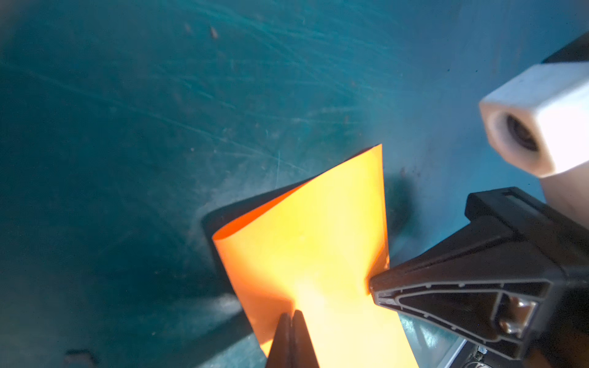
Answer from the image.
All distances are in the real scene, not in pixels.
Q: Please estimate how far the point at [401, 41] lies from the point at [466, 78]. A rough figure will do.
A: Estimated: 8 cm.
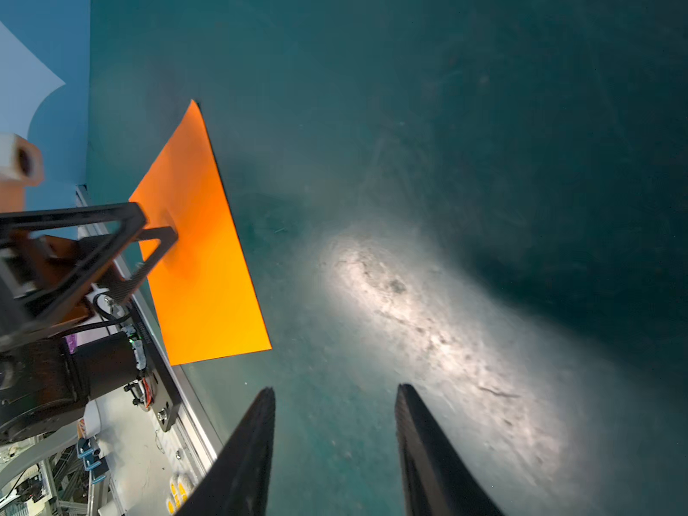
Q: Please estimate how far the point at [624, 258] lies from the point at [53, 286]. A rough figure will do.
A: Estimated: 25 cm.
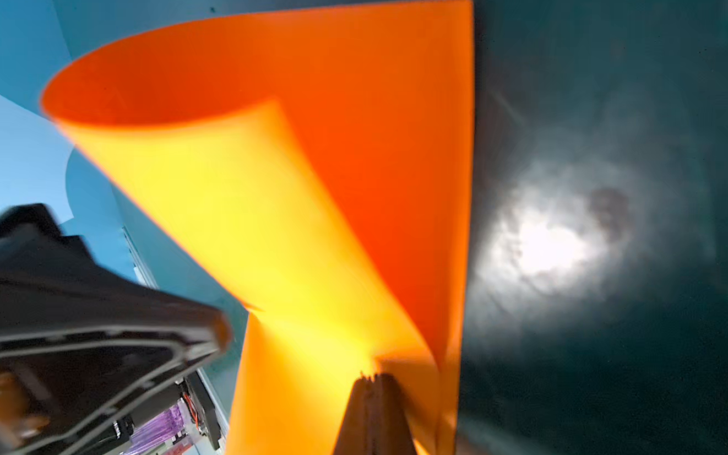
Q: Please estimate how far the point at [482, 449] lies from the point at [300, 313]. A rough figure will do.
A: Estimated: 6 cm.
